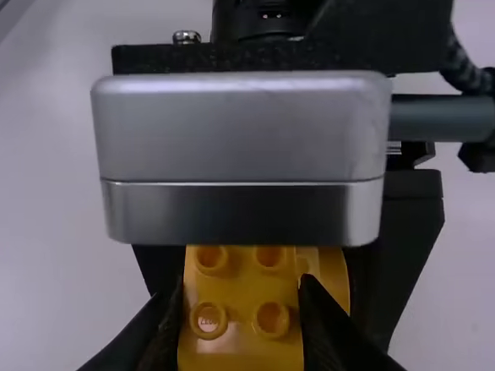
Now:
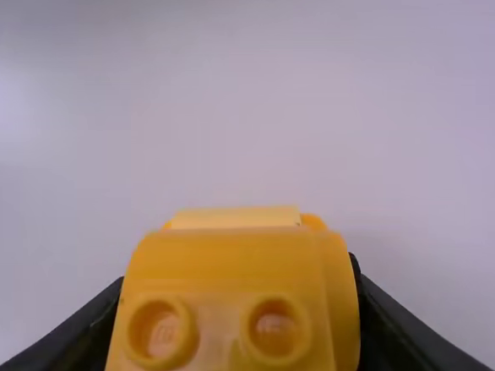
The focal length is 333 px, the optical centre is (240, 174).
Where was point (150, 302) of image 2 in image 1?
moved
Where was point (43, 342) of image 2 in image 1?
on the gripper
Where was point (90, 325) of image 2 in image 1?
on the gripper
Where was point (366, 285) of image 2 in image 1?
on the gripper
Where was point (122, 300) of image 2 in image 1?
on the gripper
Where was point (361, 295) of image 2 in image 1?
on the gripper
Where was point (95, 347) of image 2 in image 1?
on the gripper
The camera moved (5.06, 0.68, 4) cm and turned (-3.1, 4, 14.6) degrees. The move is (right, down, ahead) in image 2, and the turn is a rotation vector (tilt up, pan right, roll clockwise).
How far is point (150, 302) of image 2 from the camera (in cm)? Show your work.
In image 1: it moved, so can't triangulate
Estimated depth: about 6.3 cm
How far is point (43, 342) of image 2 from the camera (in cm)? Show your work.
In image 1: it moves with the camera, so can't triangulate
Estimated depth: about 6.0 cm
